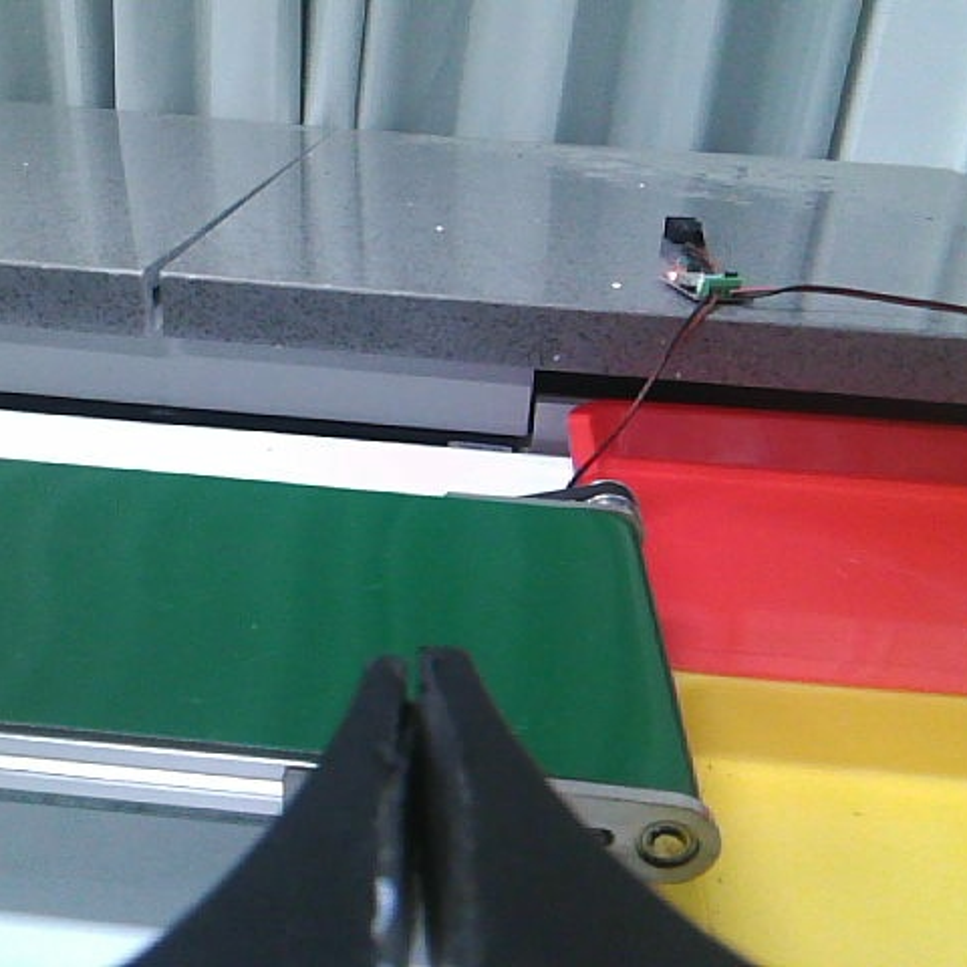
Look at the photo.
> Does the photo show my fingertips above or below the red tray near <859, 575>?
The fingertips appear below the red tray near <859, 575> in the photo.
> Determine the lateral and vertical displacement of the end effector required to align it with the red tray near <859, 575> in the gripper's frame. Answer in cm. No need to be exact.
The sideways and vertical offset from the gripper's axis to the red tray near <859, 575> is 22 cm to the right and 15 cm down.
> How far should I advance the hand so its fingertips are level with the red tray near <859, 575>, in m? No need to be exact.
The fingertips would draw level with the red tray near <859, 575> after a forward move of 0.34 m.
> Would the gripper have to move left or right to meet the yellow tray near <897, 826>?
Aligning the TCP with the yellow tray near <897, 826> requires a shift to the right.
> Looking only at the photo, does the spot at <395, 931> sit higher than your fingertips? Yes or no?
No.
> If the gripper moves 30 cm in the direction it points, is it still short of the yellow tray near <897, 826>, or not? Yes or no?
no
